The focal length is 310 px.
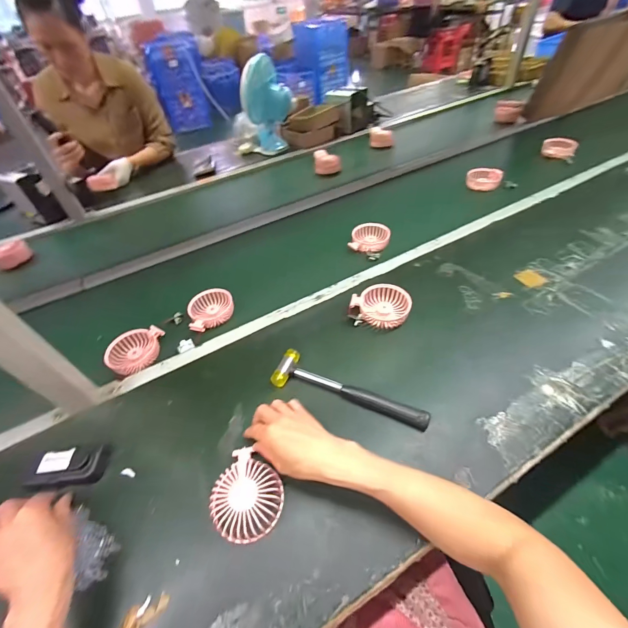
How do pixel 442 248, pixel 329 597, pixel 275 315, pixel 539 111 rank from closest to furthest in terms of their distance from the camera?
1. pixel 329 597
2. pixel 275 315
3. pixel 442 248
4. pixel 539 111

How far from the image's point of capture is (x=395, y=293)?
1.933 feet

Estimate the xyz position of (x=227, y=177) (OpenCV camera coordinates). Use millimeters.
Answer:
(-333, -521, 1205)

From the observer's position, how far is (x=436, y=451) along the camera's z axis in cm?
42.9

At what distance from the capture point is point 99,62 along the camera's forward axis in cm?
108.3

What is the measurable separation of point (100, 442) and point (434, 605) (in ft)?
1.702

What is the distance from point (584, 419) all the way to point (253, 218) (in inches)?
33.64

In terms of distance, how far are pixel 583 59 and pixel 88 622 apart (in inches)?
70.00

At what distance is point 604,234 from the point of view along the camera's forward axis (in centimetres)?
71.0

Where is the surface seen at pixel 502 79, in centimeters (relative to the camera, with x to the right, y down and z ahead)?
(92.2, -114.9, 153.8)

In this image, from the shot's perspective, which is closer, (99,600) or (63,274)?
(99,600)

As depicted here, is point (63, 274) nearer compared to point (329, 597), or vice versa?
point (329, 597)

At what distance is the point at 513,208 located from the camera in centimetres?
79.7

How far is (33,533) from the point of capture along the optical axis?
33.3 cm

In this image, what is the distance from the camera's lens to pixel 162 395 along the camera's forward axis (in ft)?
1.680

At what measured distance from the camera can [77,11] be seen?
3.310ft

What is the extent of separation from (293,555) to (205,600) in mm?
102

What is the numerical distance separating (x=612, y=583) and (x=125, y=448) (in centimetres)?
124.2

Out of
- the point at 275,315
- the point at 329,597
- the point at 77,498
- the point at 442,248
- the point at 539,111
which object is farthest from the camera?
the point at 539,111

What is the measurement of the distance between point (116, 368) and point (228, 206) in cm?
87.7

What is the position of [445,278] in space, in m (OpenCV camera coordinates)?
(0.270, -0.073, 0.645)

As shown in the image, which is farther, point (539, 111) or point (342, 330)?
point (539, 111)

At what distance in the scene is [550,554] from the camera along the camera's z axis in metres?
0.279
